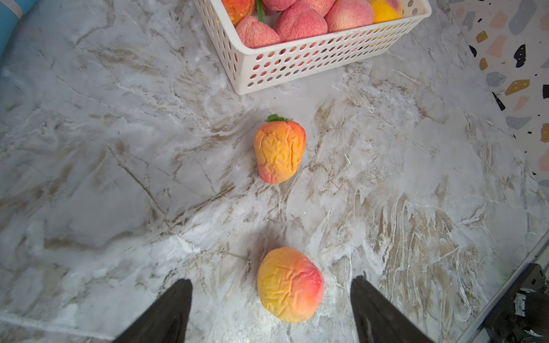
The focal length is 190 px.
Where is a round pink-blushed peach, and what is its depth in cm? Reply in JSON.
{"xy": [300, 23], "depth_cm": 23.7}
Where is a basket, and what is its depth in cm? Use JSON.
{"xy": [260, 68], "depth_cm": 22.2}
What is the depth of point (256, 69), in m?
0.221
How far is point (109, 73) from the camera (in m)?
0.221
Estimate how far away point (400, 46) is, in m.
0.395
